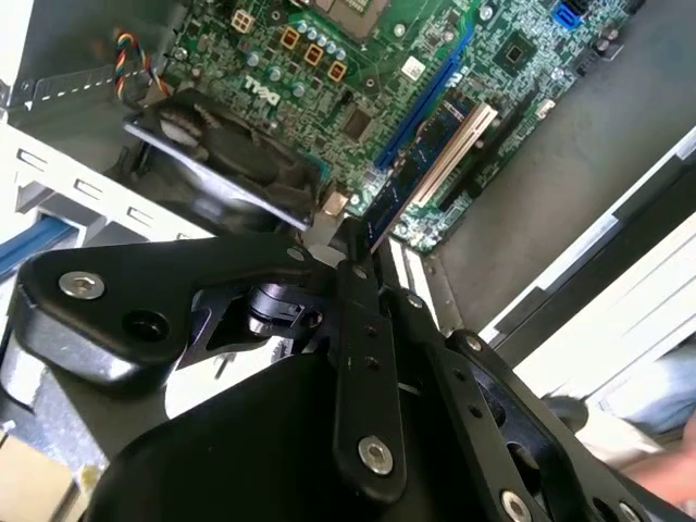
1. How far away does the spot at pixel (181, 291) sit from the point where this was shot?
around 81 mm
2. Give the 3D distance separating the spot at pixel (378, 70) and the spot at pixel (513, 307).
around 187 mm
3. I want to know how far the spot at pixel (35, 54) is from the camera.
around 169 mm
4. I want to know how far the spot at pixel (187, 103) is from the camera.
around 234 mm
